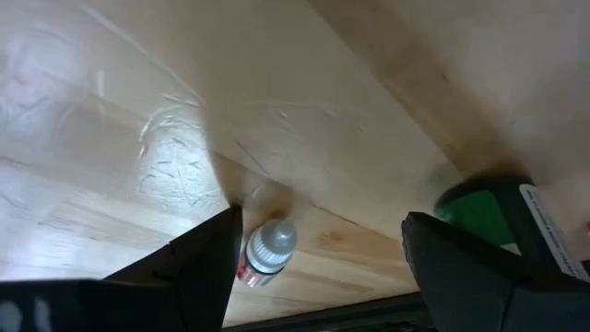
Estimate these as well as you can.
If the wrist camera were aimed at the green bottle located at x=499, y=221, which way should it pan to aim at the white cap located at x=265, y=251, right or left? Answer in JSON. Answer: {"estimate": "left"}
To put a marker next to the white cap located at x=265, y=251 on the side nearest the green bottle located at x=499, y=221, should it go on the left or right of the white cap located at x=265, y=251 in the photo? Answer in JSON. Answer: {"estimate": "right"}
